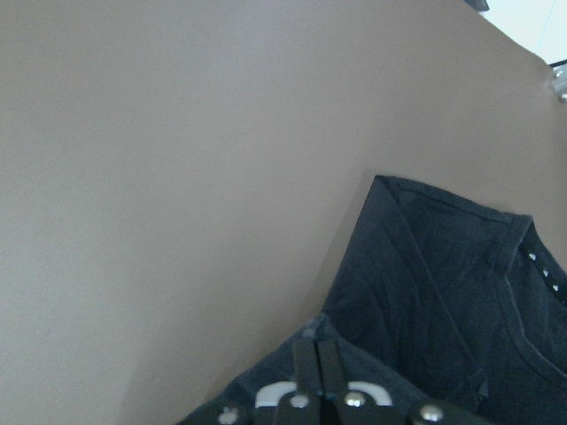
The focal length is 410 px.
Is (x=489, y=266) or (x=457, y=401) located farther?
(x=489, y=266)

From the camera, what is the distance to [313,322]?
166 mm

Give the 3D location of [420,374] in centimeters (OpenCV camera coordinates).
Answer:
(10.4, 12.2, 31.4)

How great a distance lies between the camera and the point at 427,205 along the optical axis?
0.374 meters

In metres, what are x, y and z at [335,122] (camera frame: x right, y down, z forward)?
(0.045, -0.081, 0.362)

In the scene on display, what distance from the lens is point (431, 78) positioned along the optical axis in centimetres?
39.1

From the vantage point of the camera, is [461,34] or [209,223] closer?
[209,223]

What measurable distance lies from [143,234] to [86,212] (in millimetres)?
40

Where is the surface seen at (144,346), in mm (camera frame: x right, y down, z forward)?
(-93, 88, 275)

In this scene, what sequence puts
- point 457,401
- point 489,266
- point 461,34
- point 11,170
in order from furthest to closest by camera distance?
point 461,34 > point 489,266 > point 457,401 > point 11,170

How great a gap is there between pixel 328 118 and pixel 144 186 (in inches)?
6.51

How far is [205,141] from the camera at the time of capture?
1.072 feet

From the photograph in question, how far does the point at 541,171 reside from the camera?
1.356 feet

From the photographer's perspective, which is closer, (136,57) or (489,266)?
(136,57)

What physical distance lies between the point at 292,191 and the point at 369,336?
5.09 inches

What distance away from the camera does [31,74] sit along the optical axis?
28.5cm

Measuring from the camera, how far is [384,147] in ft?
1.218

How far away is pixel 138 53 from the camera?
1.052 ft

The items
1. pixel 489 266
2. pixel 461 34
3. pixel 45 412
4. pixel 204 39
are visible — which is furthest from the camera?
pixel 461 34

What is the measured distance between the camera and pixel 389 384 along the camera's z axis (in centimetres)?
12.3

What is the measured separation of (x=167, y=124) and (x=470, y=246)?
0.280 meters

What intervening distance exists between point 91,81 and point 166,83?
0.055 m

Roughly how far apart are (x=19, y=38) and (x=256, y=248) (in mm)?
220
